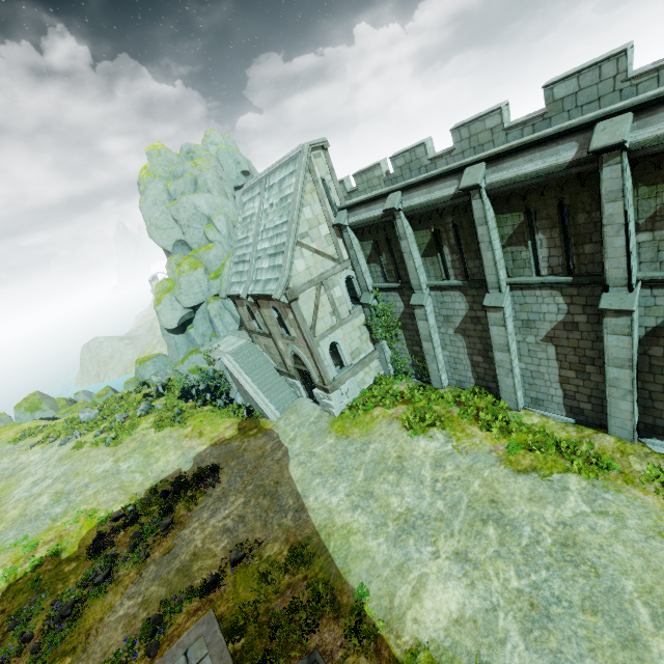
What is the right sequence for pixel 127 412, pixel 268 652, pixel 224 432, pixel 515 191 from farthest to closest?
1. pixel 127 412
2. pixel 224 432
3. pixel 515 191
4. pixel 268 652

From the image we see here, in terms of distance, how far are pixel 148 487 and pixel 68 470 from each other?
7.17 metres

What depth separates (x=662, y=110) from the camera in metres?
7.66

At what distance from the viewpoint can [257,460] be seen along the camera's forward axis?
58.4 feet

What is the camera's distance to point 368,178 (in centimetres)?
1966

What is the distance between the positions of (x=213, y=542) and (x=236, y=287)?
1388cm

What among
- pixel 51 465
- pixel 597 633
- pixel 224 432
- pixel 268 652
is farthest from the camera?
pixel 51 465

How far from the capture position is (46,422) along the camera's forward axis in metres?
34.4

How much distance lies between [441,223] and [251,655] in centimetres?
1568

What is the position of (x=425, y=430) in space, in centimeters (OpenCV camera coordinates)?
(418, 437, 1480)

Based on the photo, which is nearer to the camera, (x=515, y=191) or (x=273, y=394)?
(x=515, y=191)

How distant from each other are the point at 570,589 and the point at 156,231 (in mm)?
34564

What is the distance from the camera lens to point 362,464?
1481cm

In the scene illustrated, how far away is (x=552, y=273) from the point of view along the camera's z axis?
11273 mm

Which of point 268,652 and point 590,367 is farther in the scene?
point 590,367

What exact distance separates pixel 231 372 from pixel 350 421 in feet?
31.2

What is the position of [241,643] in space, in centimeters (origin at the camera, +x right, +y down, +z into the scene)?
(-264, 908, 967)

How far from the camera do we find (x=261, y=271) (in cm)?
1864

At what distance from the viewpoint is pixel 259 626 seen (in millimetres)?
10094

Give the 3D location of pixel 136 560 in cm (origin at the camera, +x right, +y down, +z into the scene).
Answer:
(-849, 993, 1441)

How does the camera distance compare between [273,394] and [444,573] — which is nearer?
[444,573]

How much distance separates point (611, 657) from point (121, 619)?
15.1 m

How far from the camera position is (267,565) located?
12.1m
